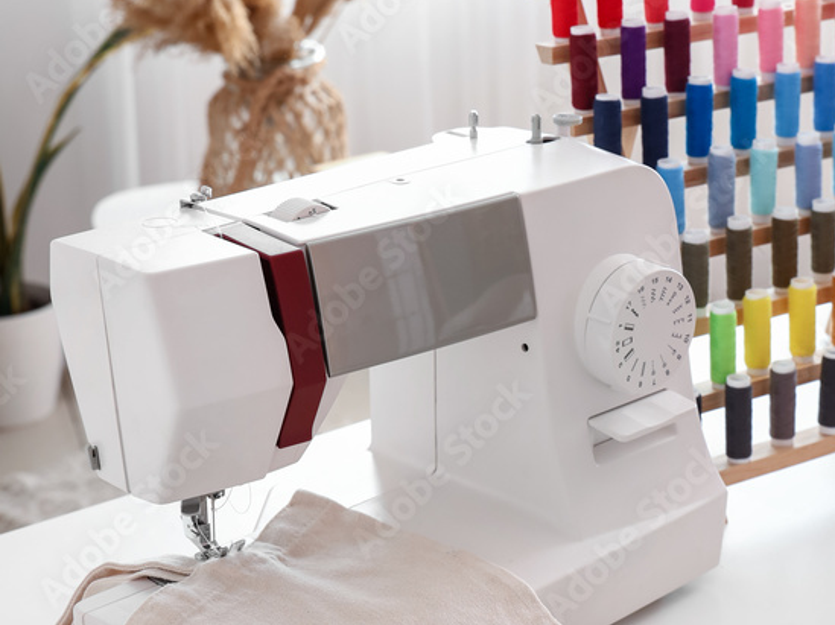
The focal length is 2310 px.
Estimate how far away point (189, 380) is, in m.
1.222
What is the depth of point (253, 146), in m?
2.068
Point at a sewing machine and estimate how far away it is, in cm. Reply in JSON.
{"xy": [444, 339], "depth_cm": 128.1}
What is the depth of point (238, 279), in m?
1.231
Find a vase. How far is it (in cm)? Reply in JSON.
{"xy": [274, 123], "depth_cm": 207.1}
